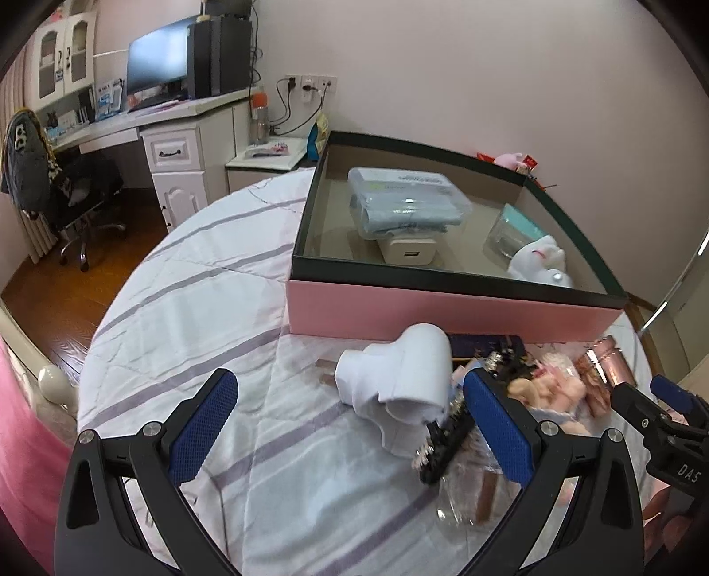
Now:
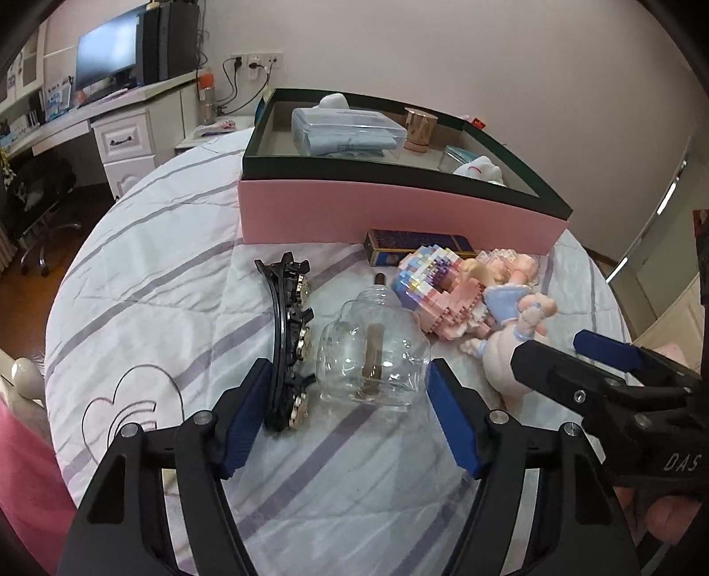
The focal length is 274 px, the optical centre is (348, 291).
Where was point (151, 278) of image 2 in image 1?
[191, 363]
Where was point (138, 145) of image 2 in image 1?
[187, 159]
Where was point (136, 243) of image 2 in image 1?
[174, 313]
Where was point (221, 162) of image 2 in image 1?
[269, 217]
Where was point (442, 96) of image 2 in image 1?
[496, 131]
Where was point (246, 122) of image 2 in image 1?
[298, 145]
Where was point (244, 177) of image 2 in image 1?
[293, 276]
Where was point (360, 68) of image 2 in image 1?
[414, 98]
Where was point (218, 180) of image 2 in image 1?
[265, 242]
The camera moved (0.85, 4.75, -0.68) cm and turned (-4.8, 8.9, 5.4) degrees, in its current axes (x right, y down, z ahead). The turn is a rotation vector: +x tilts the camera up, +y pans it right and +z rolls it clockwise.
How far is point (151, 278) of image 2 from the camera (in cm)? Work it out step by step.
In image 1: (191, 363)
Lens distortion: too large to triangulate
Depth by eye ≈ 13.0 cm
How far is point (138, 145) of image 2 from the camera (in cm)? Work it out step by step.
In image 1: (187, 159)
Lens distortion: too large to triangulate
Depth by eye ≈ 65.8 cm
